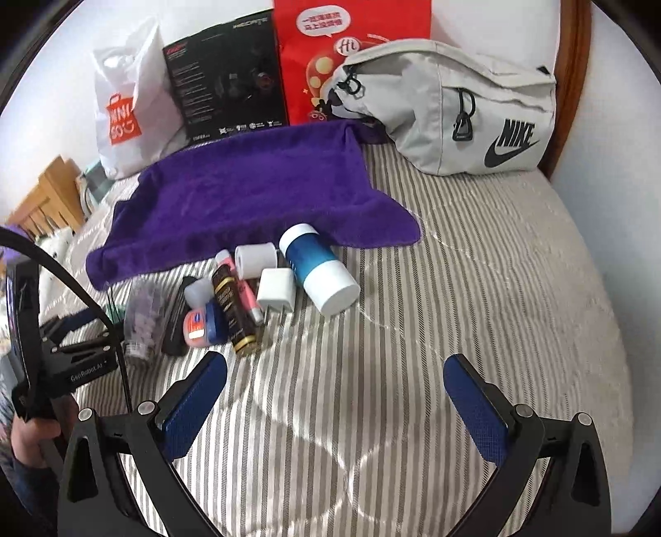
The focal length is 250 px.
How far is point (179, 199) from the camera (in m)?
0.30
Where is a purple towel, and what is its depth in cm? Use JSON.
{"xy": [235, 191], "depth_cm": 29.2}
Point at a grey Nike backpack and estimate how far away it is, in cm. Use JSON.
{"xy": [455, 110], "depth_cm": 21.6}
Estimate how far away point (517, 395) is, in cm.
15.2
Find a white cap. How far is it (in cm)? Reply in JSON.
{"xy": [294, 231], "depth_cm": 20.6}
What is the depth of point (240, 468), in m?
0.14
